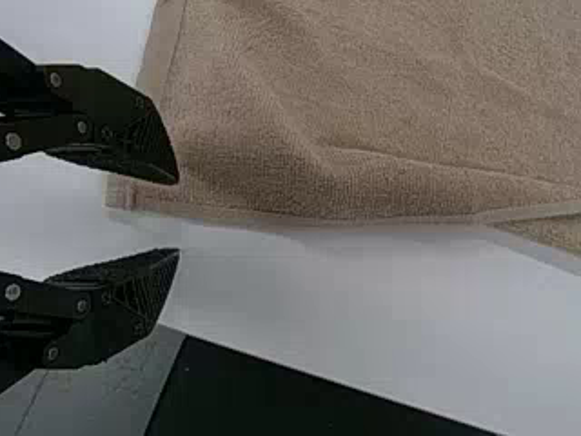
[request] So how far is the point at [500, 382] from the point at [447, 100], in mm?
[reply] 185 millimetres
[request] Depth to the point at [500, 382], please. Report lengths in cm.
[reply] 23.3 centimetres
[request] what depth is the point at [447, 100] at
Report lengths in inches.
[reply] 10.3 inches
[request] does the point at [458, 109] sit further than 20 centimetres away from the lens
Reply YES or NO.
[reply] YES
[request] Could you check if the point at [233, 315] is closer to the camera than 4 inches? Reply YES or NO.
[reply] NO
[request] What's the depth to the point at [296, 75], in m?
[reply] 0.245 metres
